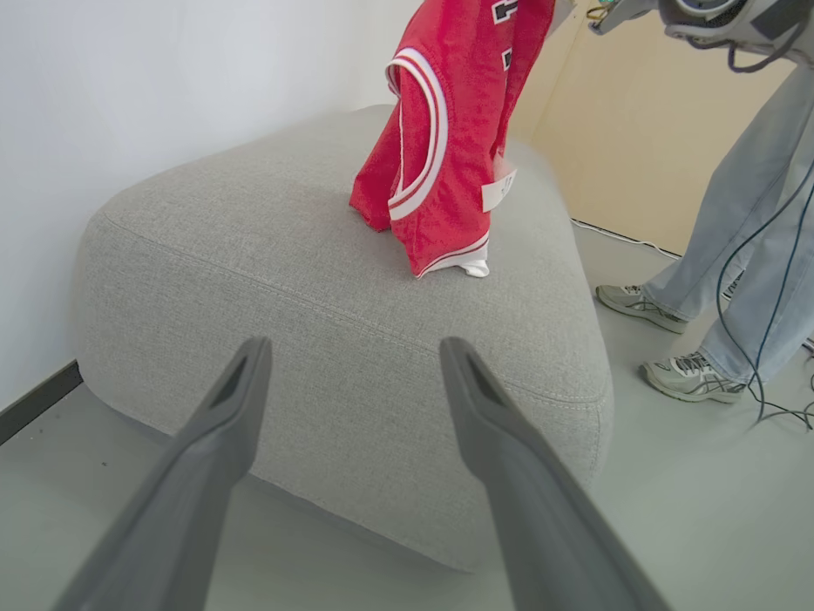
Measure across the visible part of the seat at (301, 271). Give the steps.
Actual span: about 48.6 cm
Endpoints: (125, 189), (613, 416)
Span in the image = sqrt((613 - 125)^2 + (416 - 189)^2) = 538 px
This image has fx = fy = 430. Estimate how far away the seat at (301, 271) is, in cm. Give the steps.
Depth = focal length * actual span / span in the image = 430 * 48.6 / 538 = 38.8 cm
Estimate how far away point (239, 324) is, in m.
0.35
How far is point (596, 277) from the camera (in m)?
1.30
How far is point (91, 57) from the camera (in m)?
0.42
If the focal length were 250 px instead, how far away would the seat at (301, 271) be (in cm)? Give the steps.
Depth = focal length * actual span / span in the image = 250 * 48.6 / 538 = 22.6 cm
